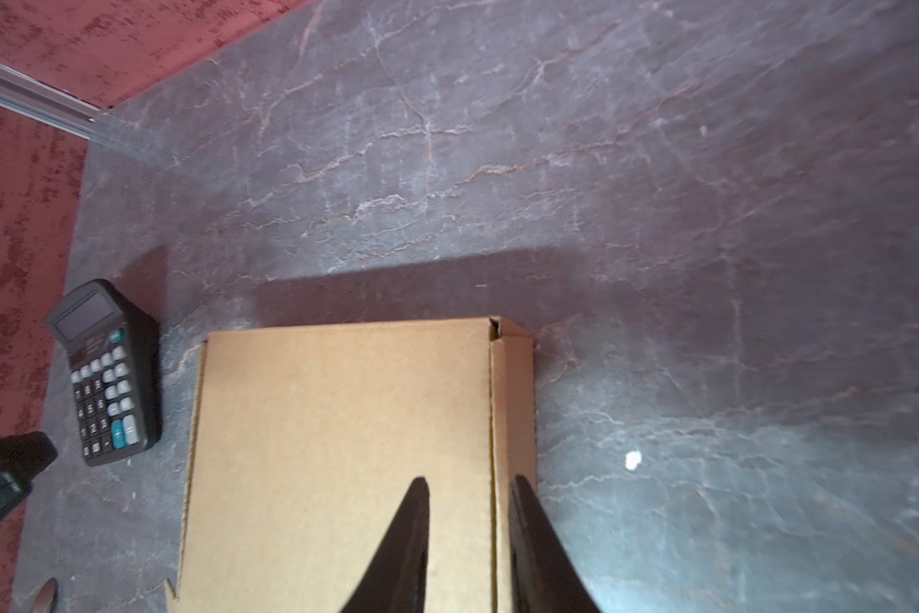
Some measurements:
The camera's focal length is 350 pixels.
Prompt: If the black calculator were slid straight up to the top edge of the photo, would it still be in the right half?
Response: no

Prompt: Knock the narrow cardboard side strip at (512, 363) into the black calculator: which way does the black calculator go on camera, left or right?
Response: left

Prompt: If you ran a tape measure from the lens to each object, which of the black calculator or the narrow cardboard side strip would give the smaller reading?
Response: the narrow cardboard side strip

